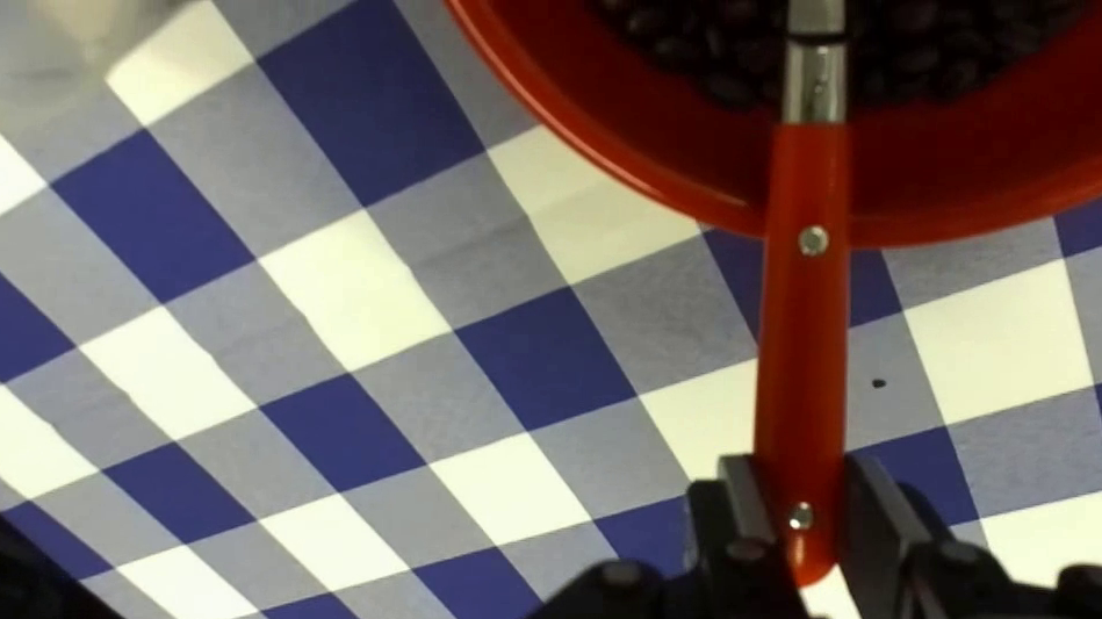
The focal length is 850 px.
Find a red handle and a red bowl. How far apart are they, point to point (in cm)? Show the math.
Red handle: at (807, 276), depth ≈ 15.3 cm
Red bowl: at (978, 164), depth ≈ 17.1 cm
Difference across the image ≈ 4.6 cm
Depth difference = 17.1 − 15.3 = 1.8 cm
Total distance = √(difference across the image² + depth difference²) = √(4.6² + 1.8²) = 4.9 cm
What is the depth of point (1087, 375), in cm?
24.2
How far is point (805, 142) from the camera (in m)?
0.151
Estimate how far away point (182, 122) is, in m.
0.227
